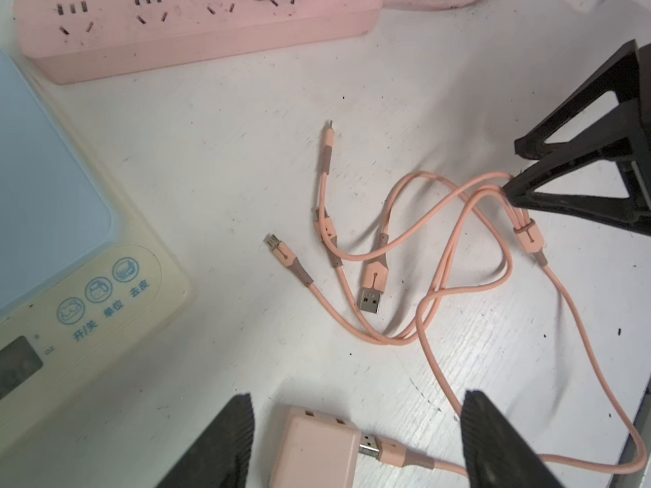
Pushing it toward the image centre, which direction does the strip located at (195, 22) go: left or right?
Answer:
right
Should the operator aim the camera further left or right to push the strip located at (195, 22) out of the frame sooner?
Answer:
right
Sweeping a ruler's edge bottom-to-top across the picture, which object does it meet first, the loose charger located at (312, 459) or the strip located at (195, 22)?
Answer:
the loose charger
